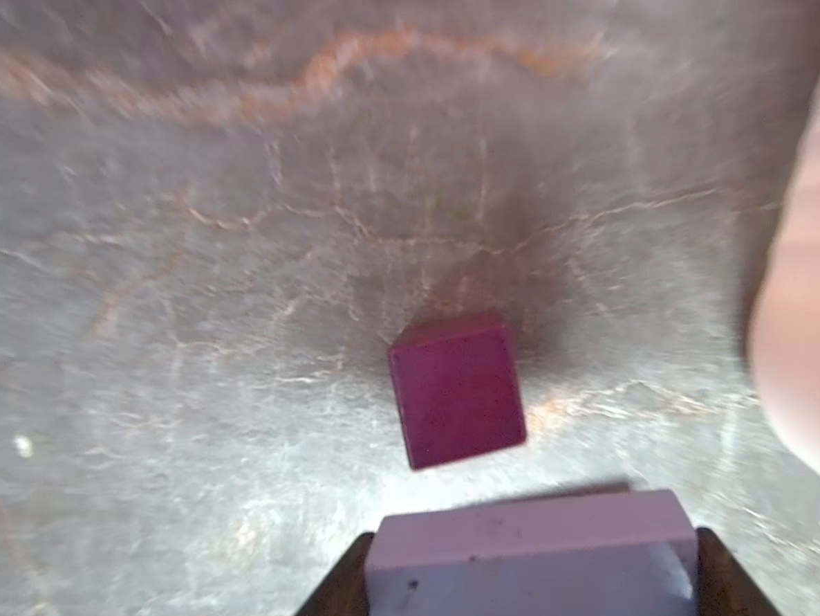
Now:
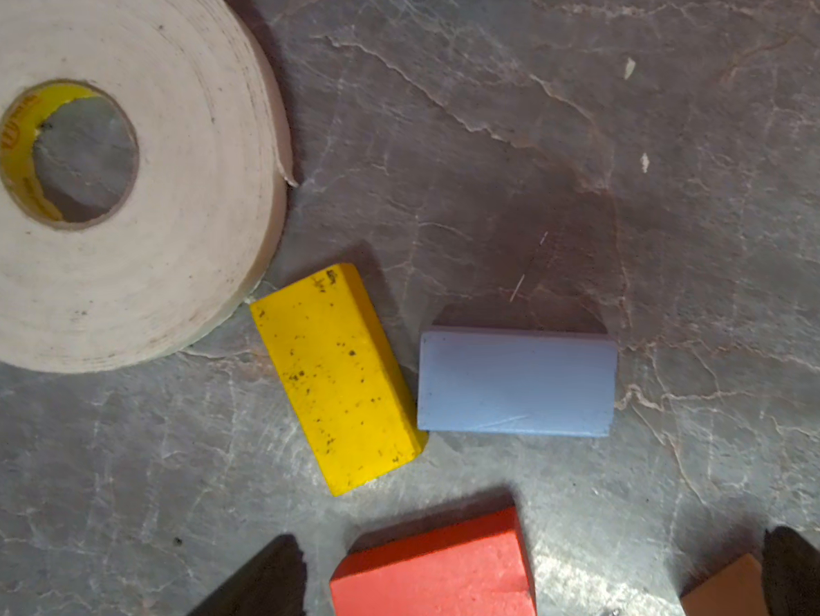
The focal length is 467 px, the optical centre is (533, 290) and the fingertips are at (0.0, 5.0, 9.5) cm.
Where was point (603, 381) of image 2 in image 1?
out of view
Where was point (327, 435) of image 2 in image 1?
out of view
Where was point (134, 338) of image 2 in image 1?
out of view
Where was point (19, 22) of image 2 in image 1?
out of view
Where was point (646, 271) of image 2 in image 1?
[62, 568]
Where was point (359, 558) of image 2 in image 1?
out of view
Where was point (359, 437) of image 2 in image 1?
out of view
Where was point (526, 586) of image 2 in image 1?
out of view
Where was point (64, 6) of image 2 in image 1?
out of view
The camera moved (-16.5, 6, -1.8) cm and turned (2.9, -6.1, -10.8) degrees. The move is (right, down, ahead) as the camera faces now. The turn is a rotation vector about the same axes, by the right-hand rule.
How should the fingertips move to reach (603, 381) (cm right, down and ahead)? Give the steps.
Match in image 1: out of view, so can't triangulate
Depth by eye ~ 14.3 cm
Right of the camera ~ 2.1 cm
Down from the camera ~ 2.6 cm
From the fingertips = (right, down, depth) - fingertips = (2.1, 2.6, 14.3) - (0.0, 5.0, 9.5) = (2.1, -2.4, 4.8) cm
Between the fingers? no
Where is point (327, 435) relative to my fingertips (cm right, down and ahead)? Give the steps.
Match in image 1: out of view, so can't triangulate
Depth by eye ~ 14.0 cm
Right of the camera ~ -6.2 cm
Down from the camera ~ 4.1 cm
From the fingertips = (right, down, depth) - fingertips = (-6.2, 4.1, 14.0) - (0.0, 5.0, 9.5) = (-6.2, -0.9, 4.5) cm
Between the fingers? no
